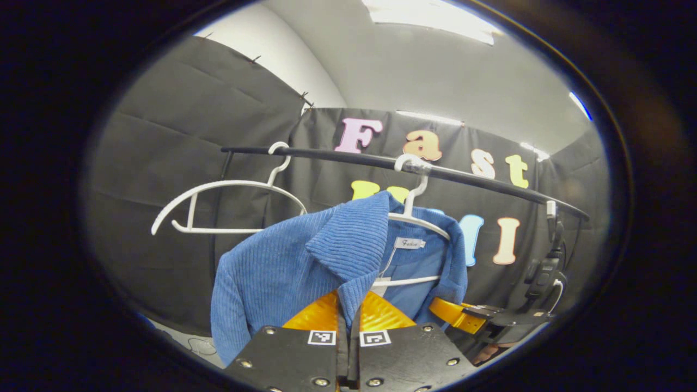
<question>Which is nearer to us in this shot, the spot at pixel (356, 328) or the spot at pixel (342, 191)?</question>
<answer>the spot at pixel (356, 328)</answer>
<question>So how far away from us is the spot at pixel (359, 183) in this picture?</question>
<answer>3.1 feet</answer>
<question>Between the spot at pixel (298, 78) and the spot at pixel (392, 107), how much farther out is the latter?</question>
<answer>3.8 feet</answer>
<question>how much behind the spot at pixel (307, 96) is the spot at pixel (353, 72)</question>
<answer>2.0 feet</answer>
